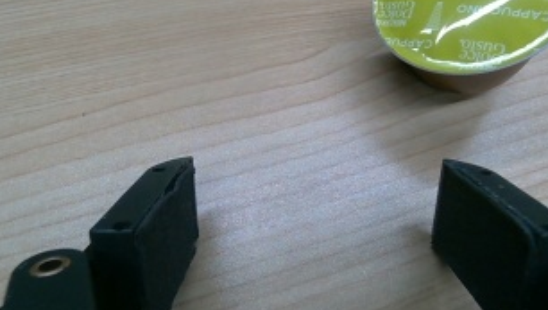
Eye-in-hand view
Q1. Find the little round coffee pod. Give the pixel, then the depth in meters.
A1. x=482, y=6, 0.103 m

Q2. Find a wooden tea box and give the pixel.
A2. No wooden tea box visible

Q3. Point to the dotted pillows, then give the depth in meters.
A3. Not found

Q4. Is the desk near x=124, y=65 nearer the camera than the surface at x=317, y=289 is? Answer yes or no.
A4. No

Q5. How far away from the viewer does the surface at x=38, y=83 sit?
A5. 0.137 m

